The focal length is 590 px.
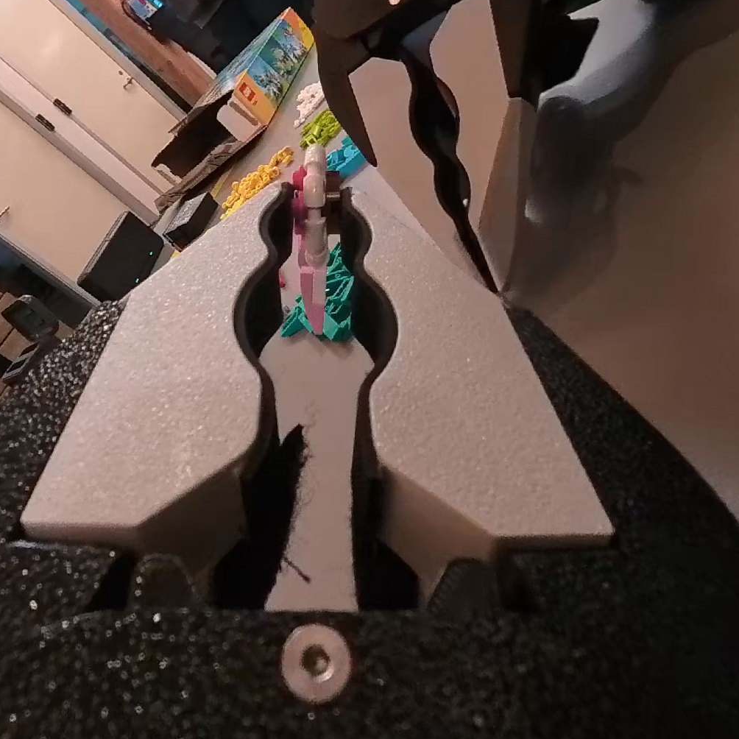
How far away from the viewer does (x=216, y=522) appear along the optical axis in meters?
0.073

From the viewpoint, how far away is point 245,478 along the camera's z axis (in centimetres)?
7.2

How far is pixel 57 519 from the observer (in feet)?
0.215

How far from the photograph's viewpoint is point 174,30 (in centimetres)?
232.4

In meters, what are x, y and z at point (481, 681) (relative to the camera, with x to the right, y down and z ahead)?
(0.009, 0.024, 0.056)

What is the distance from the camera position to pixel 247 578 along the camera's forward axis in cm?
22.8

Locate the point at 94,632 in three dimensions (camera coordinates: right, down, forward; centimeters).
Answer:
(-2.4, 2.2, 5.5)

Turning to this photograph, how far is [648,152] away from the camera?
0.214 meters

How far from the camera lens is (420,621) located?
5.9cm

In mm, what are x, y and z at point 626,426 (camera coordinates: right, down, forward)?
(32, 6, 82)

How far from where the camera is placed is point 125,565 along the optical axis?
2.54 inches

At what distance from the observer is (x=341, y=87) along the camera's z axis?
223mm
